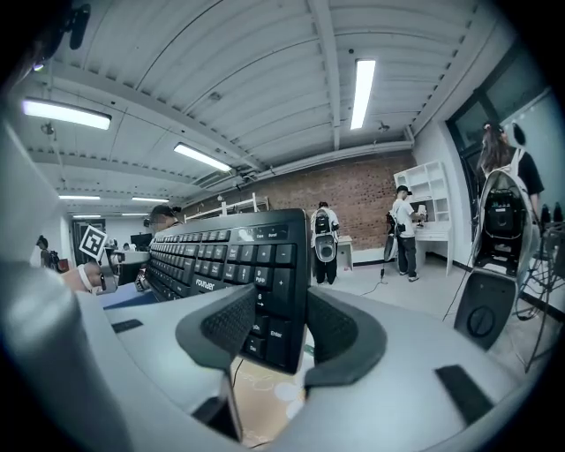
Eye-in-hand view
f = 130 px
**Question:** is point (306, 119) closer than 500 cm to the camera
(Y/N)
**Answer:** Y

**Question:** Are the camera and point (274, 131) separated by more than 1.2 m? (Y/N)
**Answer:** Y

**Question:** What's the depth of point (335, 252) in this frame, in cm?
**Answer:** 215.6 cm

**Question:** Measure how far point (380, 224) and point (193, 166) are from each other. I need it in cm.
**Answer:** 470.5 cm

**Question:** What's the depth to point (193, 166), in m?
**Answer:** 2.830 m

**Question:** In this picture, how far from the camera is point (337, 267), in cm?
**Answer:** 282.1 cm

